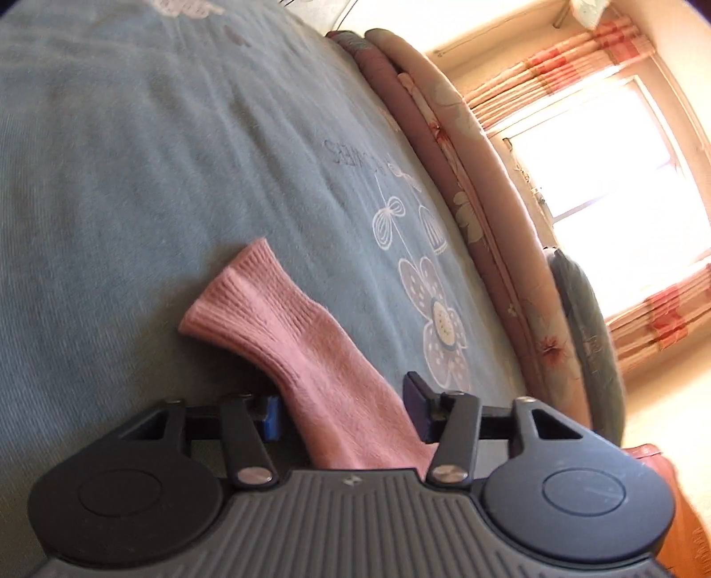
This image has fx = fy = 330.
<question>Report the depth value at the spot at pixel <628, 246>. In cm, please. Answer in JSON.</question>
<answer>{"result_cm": 179}</answer>
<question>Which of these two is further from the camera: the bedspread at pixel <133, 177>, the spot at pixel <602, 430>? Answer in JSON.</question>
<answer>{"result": "spot at pixel <602, 430>"}</answer>
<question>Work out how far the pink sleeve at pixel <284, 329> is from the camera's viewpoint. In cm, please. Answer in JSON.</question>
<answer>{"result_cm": 14}</answer>
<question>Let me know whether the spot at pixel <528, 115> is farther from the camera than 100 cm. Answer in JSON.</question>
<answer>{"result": true}</answer>
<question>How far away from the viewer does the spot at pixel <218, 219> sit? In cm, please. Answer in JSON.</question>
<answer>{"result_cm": 15}</answer>
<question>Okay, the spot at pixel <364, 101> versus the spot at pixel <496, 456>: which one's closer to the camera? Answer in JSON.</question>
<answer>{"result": "spot at pixel <496, 456>"}</answer>
